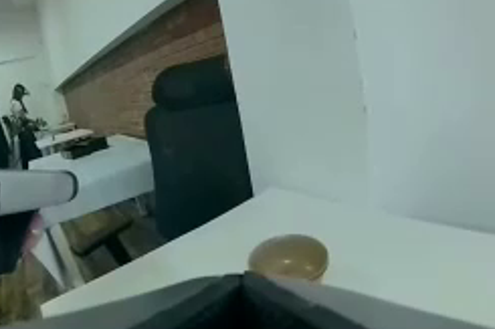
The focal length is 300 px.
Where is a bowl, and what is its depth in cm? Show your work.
Position in the image: (289, 259)
Endpoints: (249, 258), (328, 258)
Apparent size = 328 - 249 = 79 px
Actual size: about 11.9 cm
Distance from the camera = focal length * actual size / apparent size = 300 * 11.9 / 79 = 45.2 cm
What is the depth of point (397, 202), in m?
0.648
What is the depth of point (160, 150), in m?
1.156
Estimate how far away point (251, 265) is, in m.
0.436
